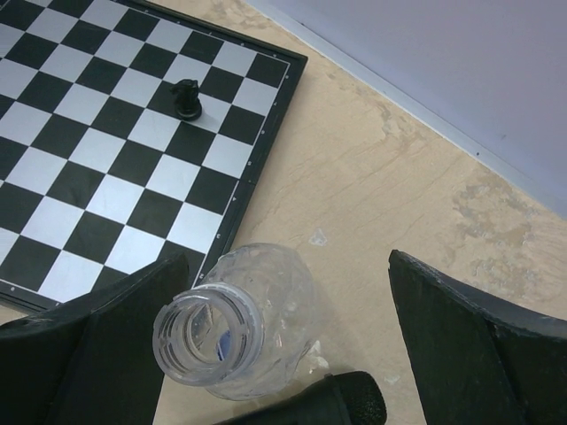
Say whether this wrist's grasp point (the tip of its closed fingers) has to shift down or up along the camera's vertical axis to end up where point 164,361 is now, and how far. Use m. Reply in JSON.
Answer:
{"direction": "down", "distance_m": 0.030}

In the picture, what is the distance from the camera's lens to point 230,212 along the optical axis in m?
0.297

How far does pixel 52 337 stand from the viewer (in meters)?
0.066

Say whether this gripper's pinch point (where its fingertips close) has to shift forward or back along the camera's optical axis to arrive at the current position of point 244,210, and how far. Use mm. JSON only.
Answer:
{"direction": "forward", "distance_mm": 150}

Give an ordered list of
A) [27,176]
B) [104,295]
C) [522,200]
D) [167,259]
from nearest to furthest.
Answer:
[104,295]
[167,259]
[27,176]
[522,200]

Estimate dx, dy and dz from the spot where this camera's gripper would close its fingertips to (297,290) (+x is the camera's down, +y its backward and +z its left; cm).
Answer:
(4.4, -14.7, -0.7)

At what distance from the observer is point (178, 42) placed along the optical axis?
35.0cm

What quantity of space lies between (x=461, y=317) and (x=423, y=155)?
12.09 inches

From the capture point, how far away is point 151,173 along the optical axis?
0.301 meters

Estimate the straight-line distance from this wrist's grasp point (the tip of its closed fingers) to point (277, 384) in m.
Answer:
0.166

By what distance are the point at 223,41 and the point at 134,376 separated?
0.346 metres

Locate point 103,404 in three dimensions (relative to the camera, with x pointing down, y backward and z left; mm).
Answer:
(45, -83, 45)

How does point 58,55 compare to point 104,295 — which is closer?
point 104,295

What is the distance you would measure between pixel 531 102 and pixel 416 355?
321 mm

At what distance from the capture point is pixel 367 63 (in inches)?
15.88

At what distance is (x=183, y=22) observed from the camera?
0.360 metres

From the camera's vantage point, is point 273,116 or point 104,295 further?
point 273,116

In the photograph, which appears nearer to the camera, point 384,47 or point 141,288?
point 141,288

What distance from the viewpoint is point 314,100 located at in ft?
1.217

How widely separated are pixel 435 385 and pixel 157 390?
0.089 metres

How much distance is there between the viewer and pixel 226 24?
392mm

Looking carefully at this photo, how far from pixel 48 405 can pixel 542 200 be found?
44.1 cm

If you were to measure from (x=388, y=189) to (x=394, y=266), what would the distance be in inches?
8.54

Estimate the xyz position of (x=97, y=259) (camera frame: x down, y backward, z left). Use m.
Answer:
(0.033, -0.272, 0.152)

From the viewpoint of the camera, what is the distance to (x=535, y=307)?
32.3cm

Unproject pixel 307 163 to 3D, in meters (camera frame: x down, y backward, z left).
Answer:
(-0.054, -0.345, -0.017)

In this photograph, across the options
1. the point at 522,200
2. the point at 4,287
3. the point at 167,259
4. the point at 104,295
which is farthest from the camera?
the point at 522,200
